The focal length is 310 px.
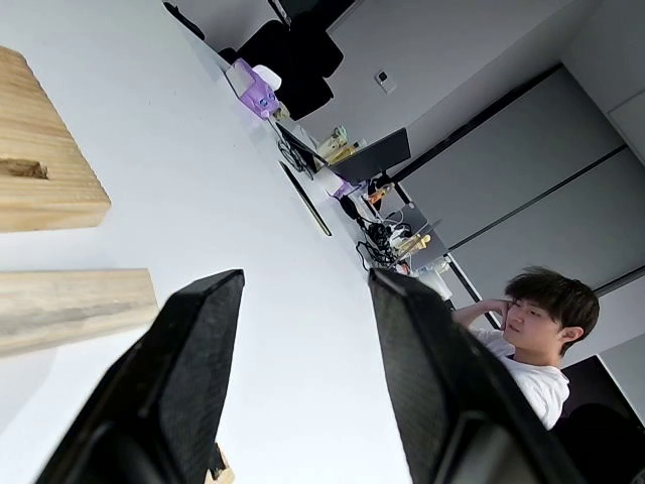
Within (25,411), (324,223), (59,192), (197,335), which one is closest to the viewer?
(197,335)

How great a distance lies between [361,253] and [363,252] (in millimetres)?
22

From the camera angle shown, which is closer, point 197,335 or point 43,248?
point 197,335

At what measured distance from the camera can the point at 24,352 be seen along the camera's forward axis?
0.13m

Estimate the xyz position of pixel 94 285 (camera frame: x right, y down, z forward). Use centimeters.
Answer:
(-11.8, 1.4, 16.2)

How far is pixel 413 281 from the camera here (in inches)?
3.24

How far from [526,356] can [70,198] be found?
42.17 inches

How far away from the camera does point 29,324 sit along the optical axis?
131mm

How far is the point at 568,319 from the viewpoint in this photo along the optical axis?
84.7cm

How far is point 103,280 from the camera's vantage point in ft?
0.55

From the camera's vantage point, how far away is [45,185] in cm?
16.4

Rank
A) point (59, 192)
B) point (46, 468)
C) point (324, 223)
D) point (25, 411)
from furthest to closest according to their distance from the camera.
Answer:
point (324, 223) → point (59, 192) → point (25, 411) → point (46, 468)

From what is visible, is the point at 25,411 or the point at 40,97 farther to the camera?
the point at 40,97

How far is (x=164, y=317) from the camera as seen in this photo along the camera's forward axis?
67 mm

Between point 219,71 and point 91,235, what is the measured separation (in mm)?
650

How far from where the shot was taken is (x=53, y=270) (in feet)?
0.55

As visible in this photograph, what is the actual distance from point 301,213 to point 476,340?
21.66 inches

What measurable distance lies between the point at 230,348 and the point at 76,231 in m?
0.16

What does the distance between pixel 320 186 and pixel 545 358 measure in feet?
2.63

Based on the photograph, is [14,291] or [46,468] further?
[14,291]

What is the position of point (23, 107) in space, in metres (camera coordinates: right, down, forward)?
(-0.174, -0.090, 0.177)

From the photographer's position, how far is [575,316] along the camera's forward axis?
2.774 ft

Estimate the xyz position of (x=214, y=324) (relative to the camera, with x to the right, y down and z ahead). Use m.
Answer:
(-0.025, 0.016, 0.076)
